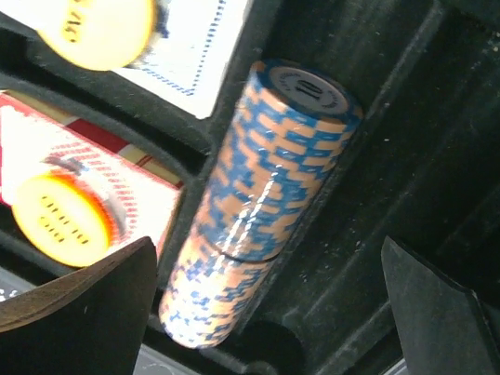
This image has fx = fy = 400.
the round yellow sticker near (x=98, y=0) approach depth from the fingertips (inches): 1.8
left or right from the jaws to the round yellow sticker near (x=98, y=0): left
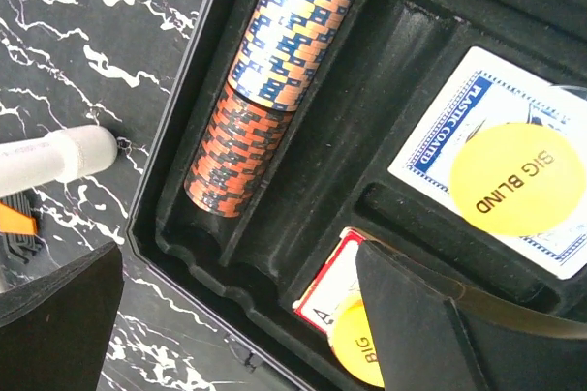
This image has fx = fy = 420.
the black case near (x=560, y=14) approach depth from the fingertips (inches): 2.1
left or right from the jaws to the black case near (x=560, y=14): right
